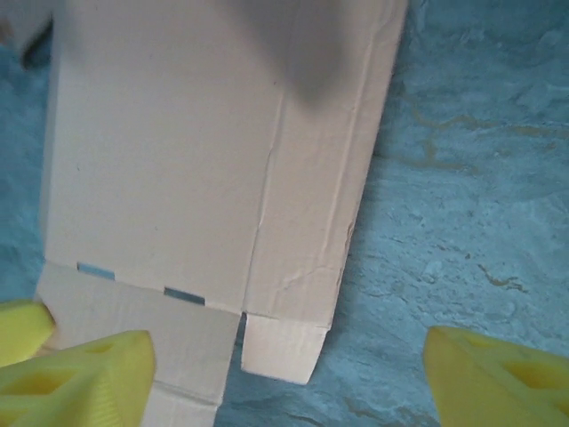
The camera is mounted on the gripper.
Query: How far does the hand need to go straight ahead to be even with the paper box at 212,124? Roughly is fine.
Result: about 0.07 m
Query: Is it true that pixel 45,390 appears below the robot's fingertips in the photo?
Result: yes
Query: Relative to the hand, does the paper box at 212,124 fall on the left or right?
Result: left
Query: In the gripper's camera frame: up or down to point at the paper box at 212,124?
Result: up
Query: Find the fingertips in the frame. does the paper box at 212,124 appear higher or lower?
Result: higher
